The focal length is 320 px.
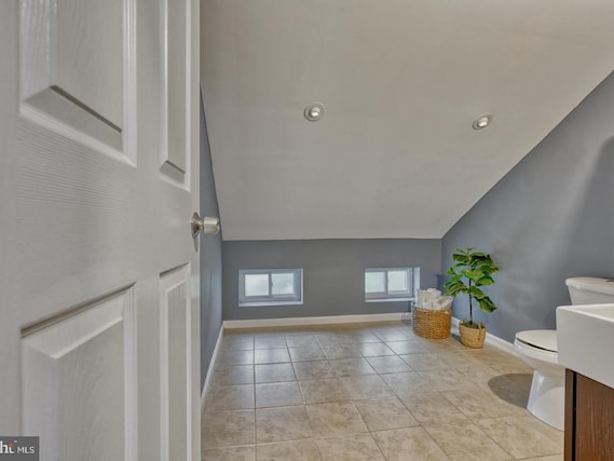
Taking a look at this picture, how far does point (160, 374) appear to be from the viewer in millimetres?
588

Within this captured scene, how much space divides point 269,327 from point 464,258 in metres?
2.02

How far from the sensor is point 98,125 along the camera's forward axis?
388mm

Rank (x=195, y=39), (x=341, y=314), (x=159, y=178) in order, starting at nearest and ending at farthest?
1. (x=159, y=178)
2. (x=195, y=39)
3. (x=341, y=314)

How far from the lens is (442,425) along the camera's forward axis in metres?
1.74

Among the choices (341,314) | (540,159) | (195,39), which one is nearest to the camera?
(195,39)

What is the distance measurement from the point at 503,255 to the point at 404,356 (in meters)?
1.21

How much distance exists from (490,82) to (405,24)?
74 cm

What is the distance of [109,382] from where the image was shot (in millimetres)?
408

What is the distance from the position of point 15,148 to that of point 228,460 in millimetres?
1670

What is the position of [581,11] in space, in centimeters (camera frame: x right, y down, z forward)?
(137, -109, 160)

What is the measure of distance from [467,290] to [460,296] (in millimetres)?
622

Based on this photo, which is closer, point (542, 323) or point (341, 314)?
point (542, 323)

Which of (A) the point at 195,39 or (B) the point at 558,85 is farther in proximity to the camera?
(B) the point at 558,85

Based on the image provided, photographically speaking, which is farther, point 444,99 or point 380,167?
point 380,167

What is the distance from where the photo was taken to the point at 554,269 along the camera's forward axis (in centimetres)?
229

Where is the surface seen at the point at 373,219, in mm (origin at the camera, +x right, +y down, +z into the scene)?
(672, -109, 3223)

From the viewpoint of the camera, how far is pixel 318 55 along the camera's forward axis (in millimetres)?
1762

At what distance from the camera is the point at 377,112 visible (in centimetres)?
215

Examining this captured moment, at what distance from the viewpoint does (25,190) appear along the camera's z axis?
0.87ft

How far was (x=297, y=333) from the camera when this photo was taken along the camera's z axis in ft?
10.5

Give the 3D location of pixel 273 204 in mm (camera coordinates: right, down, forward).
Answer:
(-299, -233, 2893)

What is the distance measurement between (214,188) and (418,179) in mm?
1719
